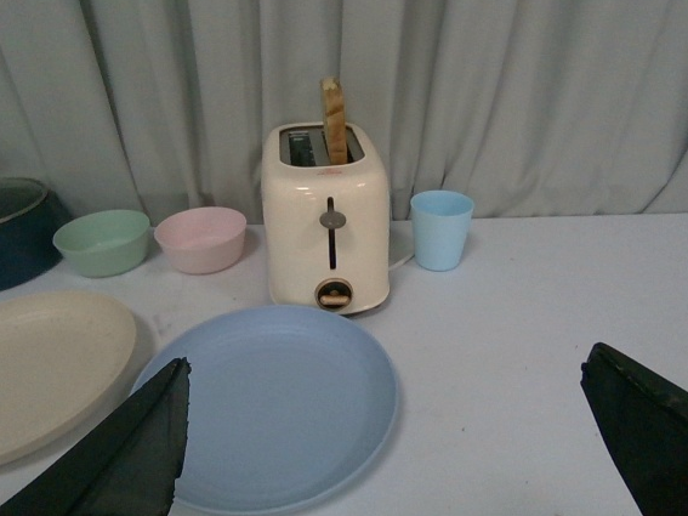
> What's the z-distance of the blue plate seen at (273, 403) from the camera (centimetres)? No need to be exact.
42 centimetres
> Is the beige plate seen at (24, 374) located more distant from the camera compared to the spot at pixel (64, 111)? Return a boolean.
False
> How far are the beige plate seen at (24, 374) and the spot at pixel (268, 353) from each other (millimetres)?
236 millimetres
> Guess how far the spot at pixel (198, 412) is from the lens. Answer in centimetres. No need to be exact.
42 centimetres
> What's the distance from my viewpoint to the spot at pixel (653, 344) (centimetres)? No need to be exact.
50 centimetres
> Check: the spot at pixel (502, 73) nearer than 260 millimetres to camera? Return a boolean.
False
